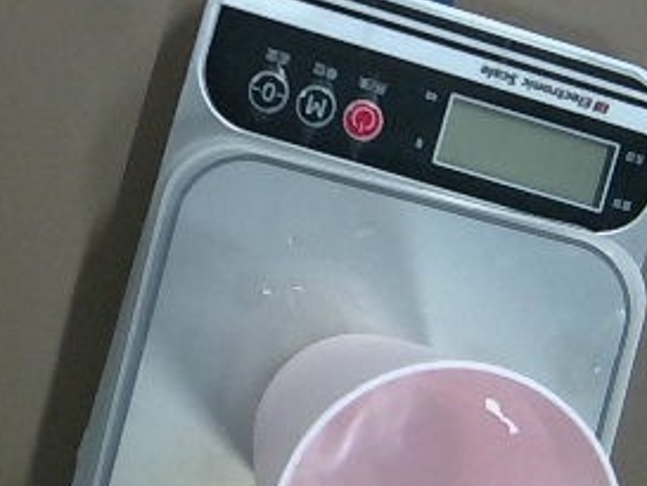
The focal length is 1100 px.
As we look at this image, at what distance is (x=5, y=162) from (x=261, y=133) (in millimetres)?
77

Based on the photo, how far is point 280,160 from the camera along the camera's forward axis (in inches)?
12.48

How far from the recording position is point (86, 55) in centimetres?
32.2

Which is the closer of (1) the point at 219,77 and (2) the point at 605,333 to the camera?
(1) the point at 219,77

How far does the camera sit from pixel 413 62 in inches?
12.81

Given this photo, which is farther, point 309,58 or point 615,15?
point 615,15

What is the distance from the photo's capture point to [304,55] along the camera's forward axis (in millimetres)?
318

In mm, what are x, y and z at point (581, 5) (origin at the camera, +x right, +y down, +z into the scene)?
(81, -75, 352)

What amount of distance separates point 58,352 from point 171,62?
0.094 m

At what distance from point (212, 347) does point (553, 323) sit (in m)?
0.100

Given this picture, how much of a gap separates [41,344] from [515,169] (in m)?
0.152

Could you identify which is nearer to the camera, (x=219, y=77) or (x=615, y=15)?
(x=219, y=77)

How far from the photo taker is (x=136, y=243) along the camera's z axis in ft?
1.090

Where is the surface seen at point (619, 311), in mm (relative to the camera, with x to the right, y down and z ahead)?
(86, 20, 339)

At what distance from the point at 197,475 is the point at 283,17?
135 millimetres

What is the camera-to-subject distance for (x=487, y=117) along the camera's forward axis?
332 mm

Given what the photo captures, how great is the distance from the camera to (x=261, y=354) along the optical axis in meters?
0.323

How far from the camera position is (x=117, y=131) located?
327 millimetres

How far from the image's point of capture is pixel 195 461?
1.065 ft

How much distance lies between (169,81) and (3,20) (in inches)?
2.08

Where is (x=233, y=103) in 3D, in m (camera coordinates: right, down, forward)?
(-0.026, -0.040, 0.316)
